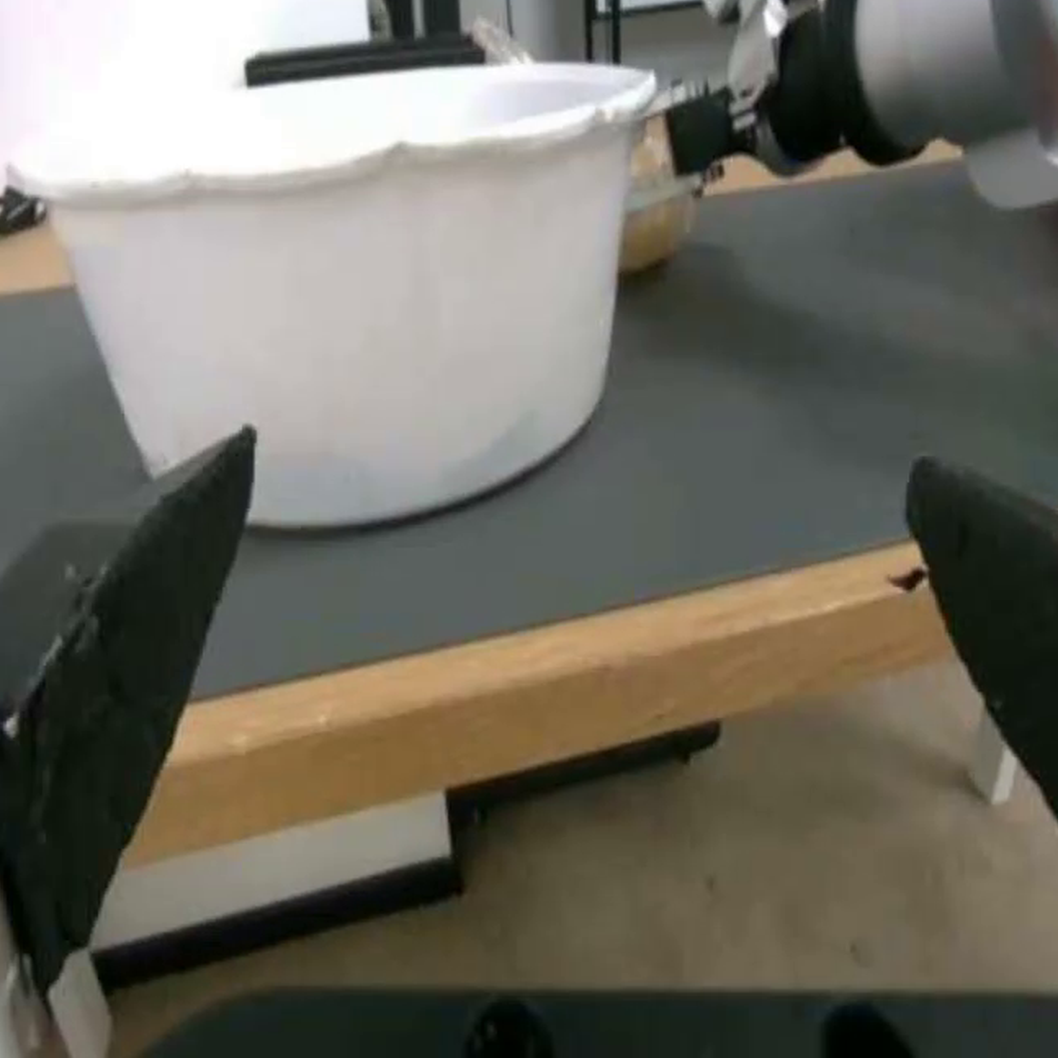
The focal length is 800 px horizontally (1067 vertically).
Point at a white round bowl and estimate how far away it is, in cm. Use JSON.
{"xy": [355, 267], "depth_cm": 22.7}
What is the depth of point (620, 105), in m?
0.254
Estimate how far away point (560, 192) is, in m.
0.252
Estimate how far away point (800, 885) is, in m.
1.051
